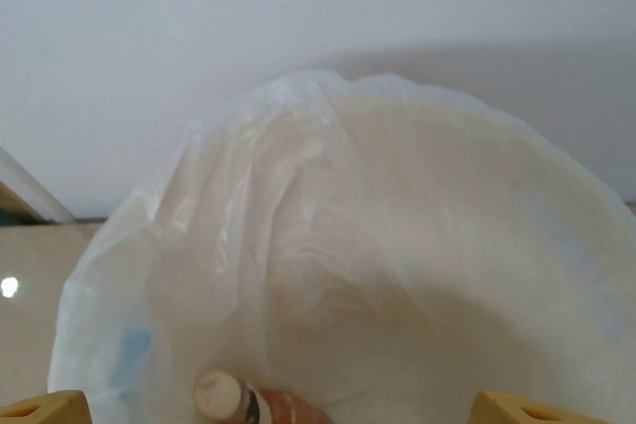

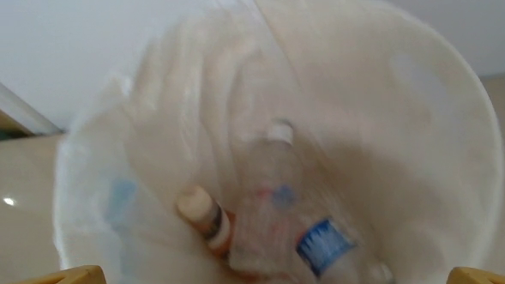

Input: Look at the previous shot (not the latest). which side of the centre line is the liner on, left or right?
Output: left
